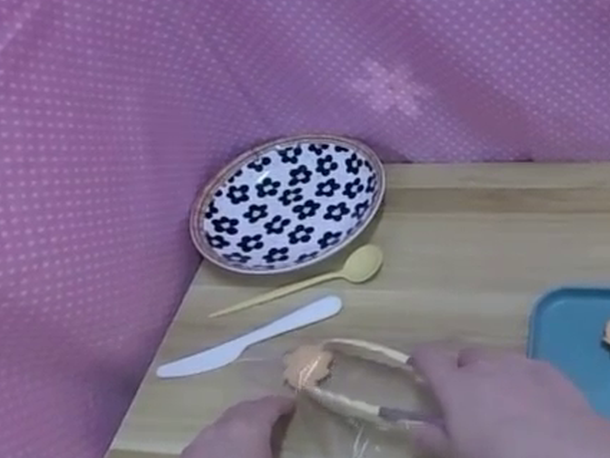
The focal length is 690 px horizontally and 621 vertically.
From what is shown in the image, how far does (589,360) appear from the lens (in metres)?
0.540

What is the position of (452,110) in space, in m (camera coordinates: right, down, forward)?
(0.148, -0.132, 0.681)

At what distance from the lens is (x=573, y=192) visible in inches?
26.01

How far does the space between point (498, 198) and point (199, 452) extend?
0.373m

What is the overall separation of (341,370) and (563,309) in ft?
0.668

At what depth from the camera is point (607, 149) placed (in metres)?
0.661

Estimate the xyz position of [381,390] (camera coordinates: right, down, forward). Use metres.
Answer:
(0.068, 0.151, 0.611)

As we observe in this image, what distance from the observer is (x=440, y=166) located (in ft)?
2.481

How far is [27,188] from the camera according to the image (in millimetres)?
570

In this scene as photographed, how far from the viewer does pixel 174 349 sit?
0.705 m

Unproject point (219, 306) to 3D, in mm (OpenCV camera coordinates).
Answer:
(-77, 80, 723)

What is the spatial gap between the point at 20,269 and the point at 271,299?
0.744 ft

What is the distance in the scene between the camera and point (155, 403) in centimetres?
67.8

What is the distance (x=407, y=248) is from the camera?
2.234ft

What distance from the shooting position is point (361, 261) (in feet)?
2.268
